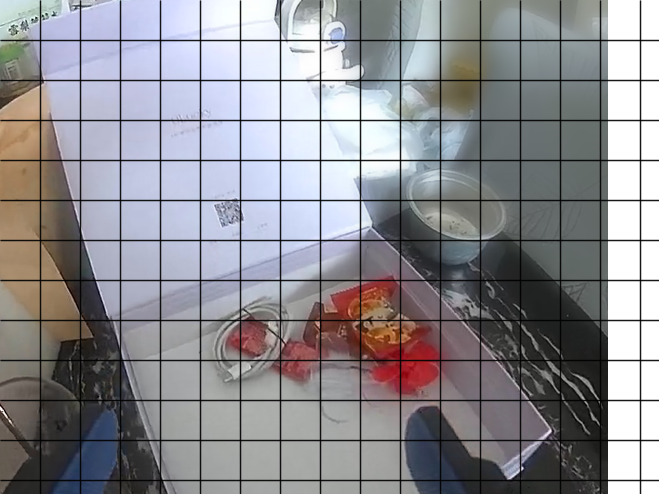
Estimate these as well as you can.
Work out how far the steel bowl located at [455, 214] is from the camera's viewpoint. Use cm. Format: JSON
{"estimate_cm": 48}
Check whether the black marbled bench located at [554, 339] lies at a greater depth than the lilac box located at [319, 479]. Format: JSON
{"estimate": true}
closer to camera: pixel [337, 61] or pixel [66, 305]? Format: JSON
{"estimate": "pixel [66, 305]"}
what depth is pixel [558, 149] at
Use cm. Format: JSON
{"estimate_cm": 51}
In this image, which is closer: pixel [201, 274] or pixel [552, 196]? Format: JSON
{"estimate": "pixel [201, 274]"}
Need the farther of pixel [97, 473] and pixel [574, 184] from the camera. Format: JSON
{"estimate": "pixel [574, 184]"}
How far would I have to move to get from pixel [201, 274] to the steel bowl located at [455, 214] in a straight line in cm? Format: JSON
{"estimate_cm": 27}
